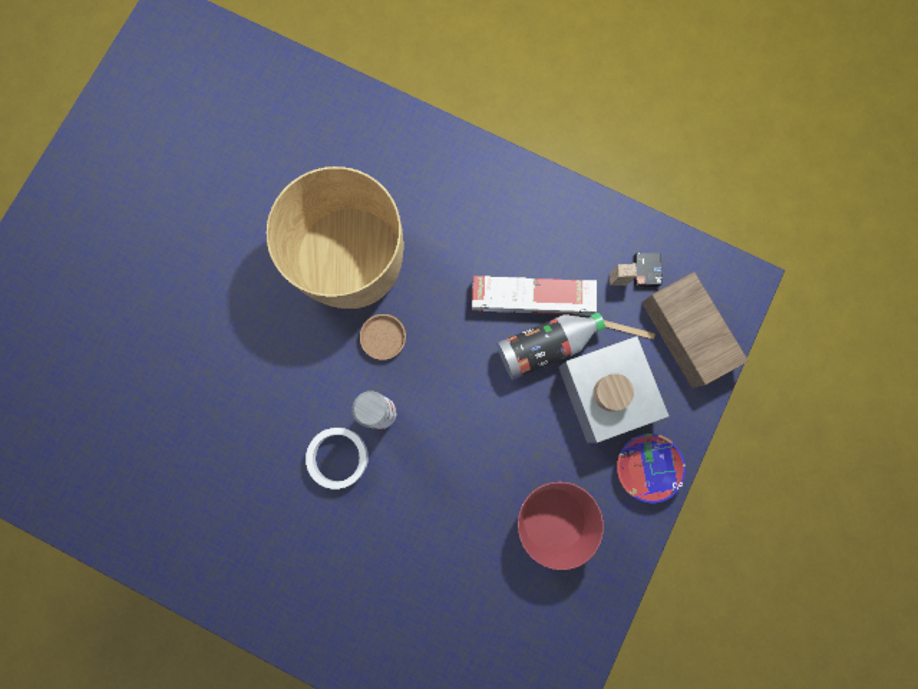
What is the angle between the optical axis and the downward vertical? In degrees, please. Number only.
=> 9
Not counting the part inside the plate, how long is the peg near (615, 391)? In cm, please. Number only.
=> 3.2
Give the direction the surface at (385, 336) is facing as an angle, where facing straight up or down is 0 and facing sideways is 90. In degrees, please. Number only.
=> 0
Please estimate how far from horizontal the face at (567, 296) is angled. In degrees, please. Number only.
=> 0
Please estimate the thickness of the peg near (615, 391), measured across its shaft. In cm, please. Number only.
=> 5.5
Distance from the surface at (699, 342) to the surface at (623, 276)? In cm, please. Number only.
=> 15.9
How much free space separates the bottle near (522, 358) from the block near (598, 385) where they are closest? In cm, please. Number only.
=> 0.8
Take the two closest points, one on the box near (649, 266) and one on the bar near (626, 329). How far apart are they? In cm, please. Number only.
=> 7.1
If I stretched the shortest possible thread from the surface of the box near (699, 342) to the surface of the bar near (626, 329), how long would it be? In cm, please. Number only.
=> 0.8
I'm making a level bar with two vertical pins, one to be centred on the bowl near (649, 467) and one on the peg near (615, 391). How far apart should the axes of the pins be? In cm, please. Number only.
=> 13.6
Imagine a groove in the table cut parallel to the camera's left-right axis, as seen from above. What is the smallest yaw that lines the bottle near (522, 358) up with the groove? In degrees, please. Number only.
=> 23
